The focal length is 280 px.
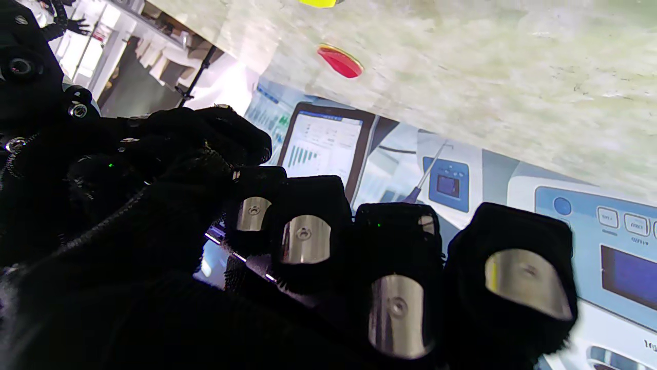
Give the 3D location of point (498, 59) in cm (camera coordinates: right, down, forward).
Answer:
(16.1, -11.5, 25.9)

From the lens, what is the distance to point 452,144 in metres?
0.658

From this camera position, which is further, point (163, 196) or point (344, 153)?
point (344, 153)

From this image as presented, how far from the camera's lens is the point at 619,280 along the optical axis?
16.36 inches

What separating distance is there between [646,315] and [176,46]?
84.59 inches

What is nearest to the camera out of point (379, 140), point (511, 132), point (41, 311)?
point (41, 311)

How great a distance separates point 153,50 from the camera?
1884mm

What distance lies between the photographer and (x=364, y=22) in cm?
30.9

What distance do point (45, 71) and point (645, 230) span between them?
70.7cm

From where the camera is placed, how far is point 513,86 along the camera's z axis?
290 millimetres

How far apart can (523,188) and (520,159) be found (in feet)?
0.195

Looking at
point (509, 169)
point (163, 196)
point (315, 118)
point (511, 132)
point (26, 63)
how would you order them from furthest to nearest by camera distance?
point (315, 118) > point (509, 169) > point (511, 132) > point (26, 63) > point (163, 196)

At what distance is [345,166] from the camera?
84.3 centimetres

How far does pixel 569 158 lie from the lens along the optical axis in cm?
40.3

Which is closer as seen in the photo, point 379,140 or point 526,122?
point 526,122

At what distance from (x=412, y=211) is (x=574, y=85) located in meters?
0.271

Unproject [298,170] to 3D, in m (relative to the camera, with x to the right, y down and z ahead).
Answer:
(-0.093, -0.046, 0.974)

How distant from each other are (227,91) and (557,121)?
1.420 metres

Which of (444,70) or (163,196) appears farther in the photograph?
(444,70)

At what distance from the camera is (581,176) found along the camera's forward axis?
44.7 cm

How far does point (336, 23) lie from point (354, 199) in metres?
0.503

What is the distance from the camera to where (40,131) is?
0.488 feet

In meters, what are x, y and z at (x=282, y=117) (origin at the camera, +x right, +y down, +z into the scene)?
(-0.174, -0.270, 1.138)
